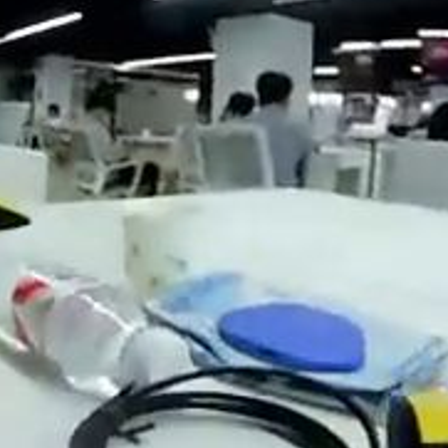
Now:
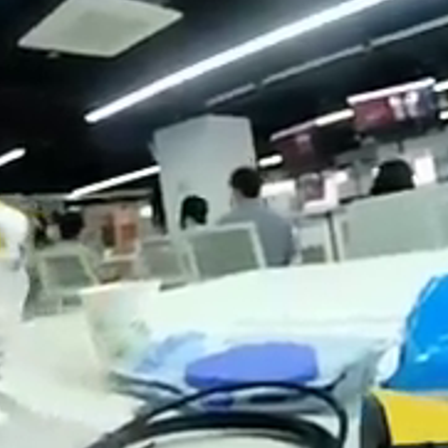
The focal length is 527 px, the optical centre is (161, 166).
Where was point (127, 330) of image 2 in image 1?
[163, 260]
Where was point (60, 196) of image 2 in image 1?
[110, 66]
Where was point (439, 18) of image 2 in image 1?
out of view
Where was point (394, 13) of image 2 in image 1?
out of view
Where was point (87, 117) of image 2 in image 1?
out of view
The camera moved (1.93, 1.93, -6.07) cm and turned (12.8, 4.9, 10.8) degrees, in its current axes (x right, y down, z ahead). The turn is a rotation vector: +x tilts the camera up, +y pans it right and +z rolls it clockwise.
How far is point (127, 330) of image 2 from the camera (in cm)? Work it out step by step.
Match in image 1: (163, 260)
Lens distortion: too large to triangulate
Depth ≈ 43.6 cm
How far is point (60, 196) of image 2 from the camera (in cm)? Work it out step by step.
Match in image 1: (110, 66)
Lens distortion: small
With the camera's turn undone = (110, 66) rotated by (-12.8, -4.9, -10.8) degrees = (58, 199)
Shift in y = 199 − 196 = 3 px, too small to triangulate
Depth ≈ 584.2 cm
